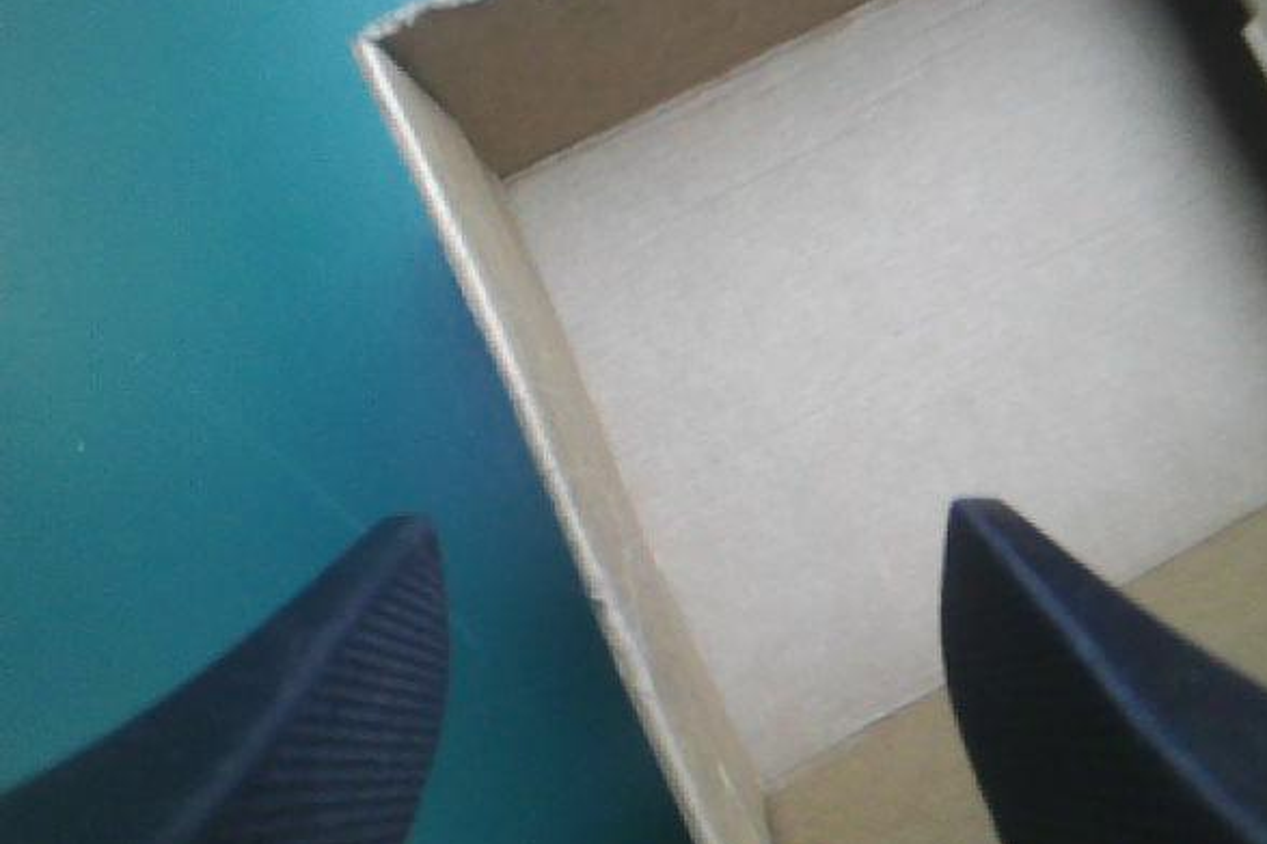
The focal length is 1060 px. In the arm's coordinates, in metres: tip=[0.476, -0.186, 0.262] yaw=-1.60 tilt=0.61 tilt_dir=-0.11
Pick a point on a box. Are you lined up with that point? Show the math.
Box: pixel (870, 182)
Spot straight below the gripper: (661, 577)
Offset right in the image: about 0.066 m
Offset up in the image: about 0.109 m
Image right, in the arm's axes = (cos(yaw), sin(yaw)) = (cos(-1.60), sin(-1.60)) = (-0.029, -1.000)
Image up, in the arm's axes = (-sin(yaw), cos(yaw)) = (1.000, -0.029)
Move = offset right * image right + offset up * image up = 0.066 * (-0.029, -1.000) + 0.109 * (1.000, -0.029) = (0.107, -0.069) m
Target = tip + move = (0.476, -0.186) + (0.107, -0.069) = (0.583, -0.255) m
Length of the move = sqrt(0.107^2 + (-0.069)^2) = 0.127 m
Lined up (within 0.02 m)? 0.127 >= 0.02, so no
